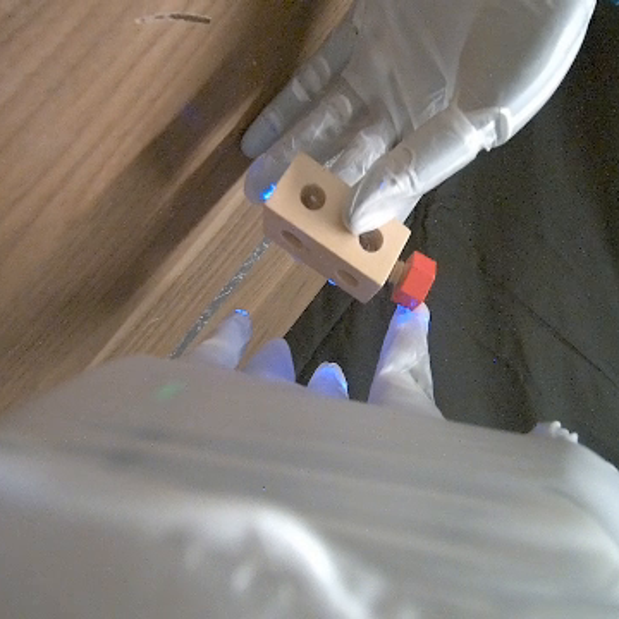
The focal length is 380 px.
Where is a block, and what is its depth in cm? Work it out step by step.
Location: (336, 224)
Edges: (276, 189), (390, 272)
Span in the image = √((390 − 276)² + (272 − 189)²) = 141 px
Real span ≈ 6.0 cm
Distance from the camera = focal length × real span / span in the image = 380 × 6.0 / 141 = 16.2 cm
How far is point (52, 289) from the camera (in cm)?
19.4
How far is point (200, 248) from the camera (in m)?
0.28
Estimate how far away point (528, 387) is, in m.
0.60
